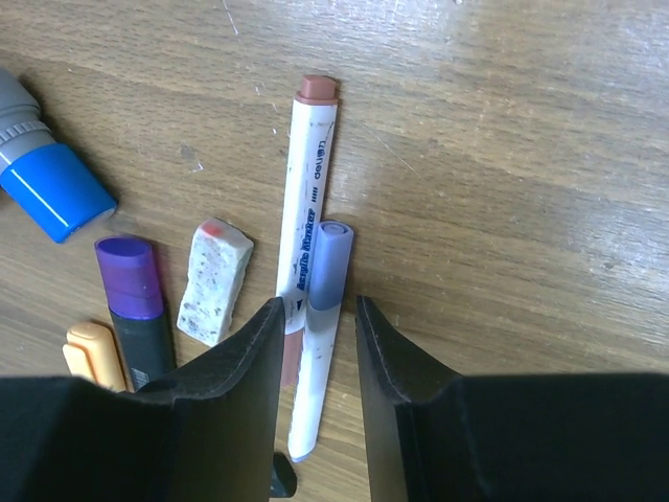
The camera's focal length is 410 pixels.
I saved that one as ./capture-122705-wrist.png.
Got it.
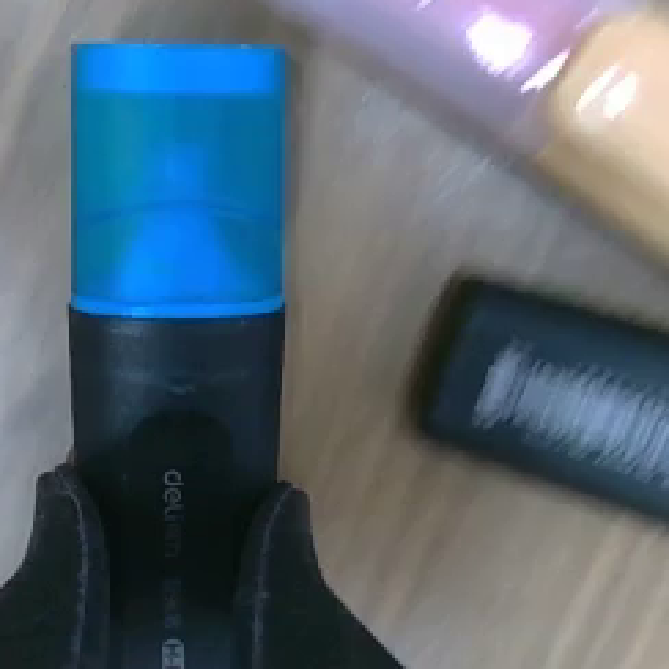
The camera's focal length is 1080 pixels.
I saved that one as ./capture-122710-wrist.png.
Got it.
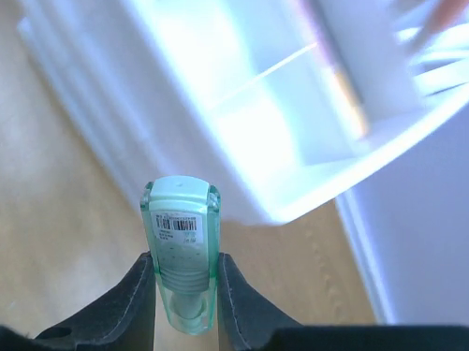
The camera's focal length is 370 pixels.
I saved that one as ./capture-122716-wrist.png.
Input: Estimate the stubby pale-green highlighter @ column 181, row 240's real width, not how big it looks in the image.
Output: To grasp the stubby pale-green highlighter @ column 181, row 240, the gripper must open about 2.4cm.
